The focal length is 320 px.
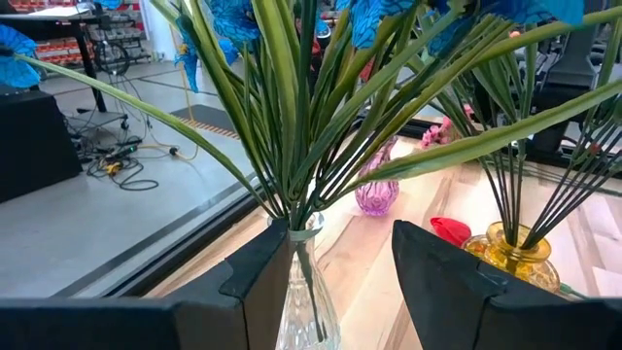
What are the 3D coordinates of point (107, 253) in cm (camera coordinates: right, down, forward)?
(-102.5, 37.3, 154.7)

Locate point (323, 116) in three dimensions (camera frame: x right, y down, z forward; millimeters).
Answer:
(4, -24, 120)

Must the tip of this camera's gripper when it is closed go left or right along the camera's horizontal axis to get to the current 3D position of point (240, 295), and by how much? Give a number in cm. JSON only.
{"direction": "left", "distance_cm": 2.4}

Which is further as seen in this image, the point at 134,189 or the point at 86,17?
the point at 86,17

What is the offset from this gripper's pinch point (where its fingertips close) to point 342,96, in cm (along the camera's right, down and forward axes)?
(0.0, -4.9, 0.6)

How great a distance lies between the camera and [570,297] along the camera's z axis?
0.31 metres

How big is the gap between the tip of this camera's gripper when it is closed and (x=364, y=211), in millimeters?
339

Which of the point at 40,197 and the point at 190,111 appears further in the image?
the point at 190,111

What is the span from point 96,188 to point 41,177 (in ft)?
1.08

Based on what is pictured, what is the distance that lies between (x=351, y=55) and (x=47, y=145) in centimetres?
256.2

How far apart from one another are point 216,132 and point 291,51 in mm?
2908

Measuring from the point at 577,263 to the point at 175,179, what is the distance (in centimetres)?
223.8

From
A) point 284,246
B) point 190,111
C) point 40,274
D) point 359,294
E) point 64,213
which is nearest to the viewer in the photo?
point 284,246

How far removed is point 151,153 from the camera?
254.8 centimetres

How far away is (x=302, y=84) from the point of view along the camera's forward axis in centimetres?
11.2

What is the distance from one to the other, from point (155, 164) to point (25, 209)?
784mm

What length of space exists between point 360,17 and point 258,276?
79mm

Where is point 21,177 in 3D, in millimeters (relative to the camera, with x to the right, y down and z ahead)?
(-1796, -4, 1915)

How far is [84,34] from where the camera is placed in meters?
2.63

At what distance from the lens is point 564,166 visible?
22.09 inches

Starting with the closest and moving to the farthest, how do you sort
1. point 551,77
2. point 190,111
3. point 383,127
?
point 383,127
point 551,77
point 190,111

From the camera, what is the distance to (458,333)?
0.219ft

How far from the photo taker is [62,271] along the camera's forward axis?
1.44 meters

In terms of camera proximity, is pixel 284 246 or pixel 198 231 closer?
pixel 284 246

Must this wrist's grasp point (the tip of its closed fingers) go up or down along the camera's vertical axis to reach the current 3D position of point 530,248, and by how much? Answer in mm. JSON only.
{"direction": "down", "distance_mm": 35}

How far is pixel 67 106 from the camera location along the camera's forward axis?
3.06m

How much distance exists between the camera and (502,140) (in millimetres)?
103
